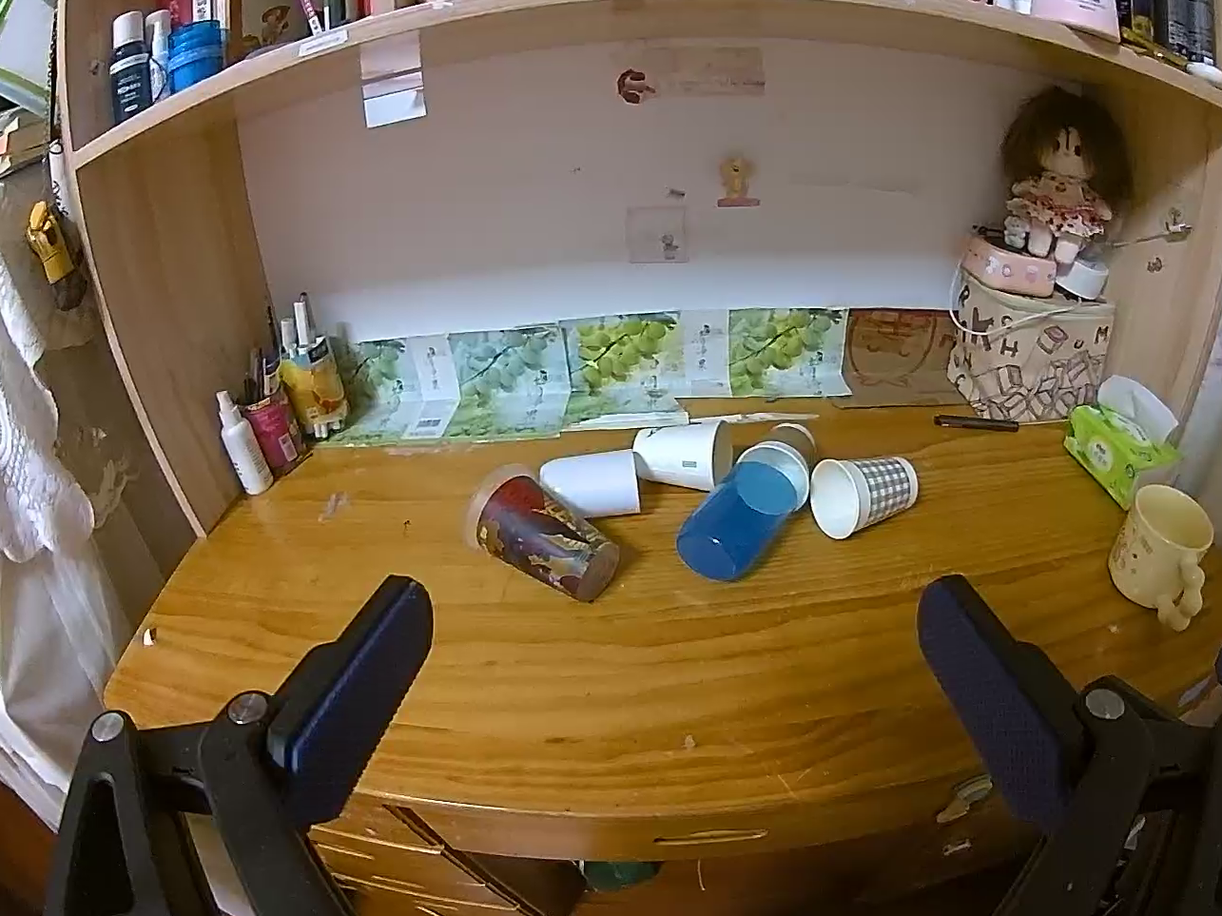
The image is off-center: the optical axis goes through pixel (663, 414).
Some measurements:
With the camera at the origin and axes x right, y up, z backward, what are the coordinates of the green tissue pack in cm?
[49.6, -2.6, -50.3]

